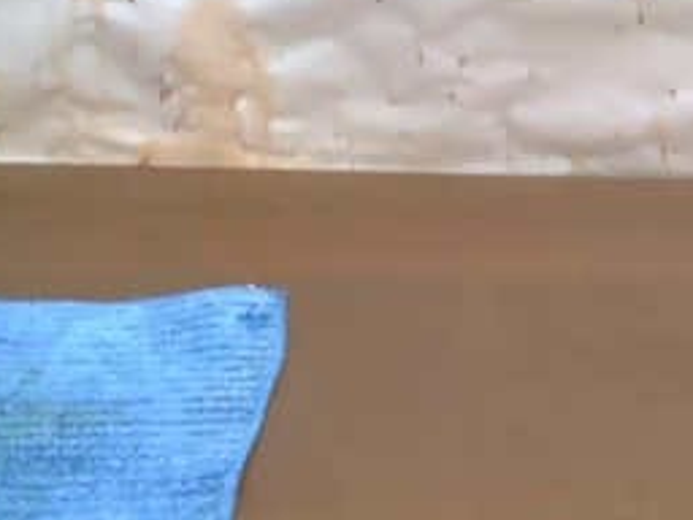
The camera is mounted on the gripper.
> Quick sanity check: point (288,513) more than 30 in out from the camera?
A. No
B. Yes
A
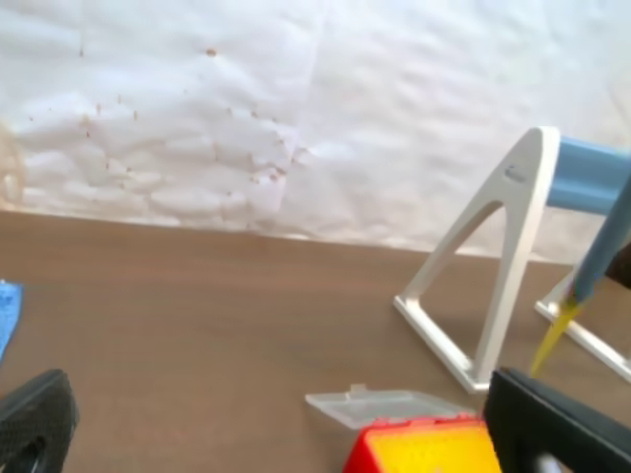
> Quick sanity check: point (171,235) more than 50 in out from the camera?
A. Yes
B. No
B
